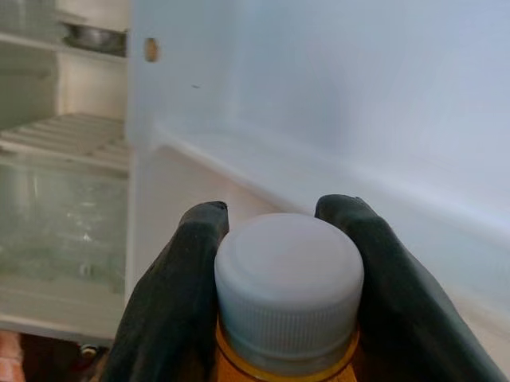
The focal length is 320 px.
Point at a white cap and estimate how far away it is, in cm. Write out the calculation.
Pixel: (289, 270)
Opposite edges: (218, 294), (360, 294)
Apparent size = 360 − 218 = 142 px
True size ≈ 2.6 cm
Distance = focal length × true size / apparent size = 320 × 2.6 / 142 = 5.9 cm
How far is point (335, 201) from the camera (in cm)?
8.9
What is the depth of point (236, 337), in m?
0.06
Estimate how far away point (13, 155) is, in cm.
48.0
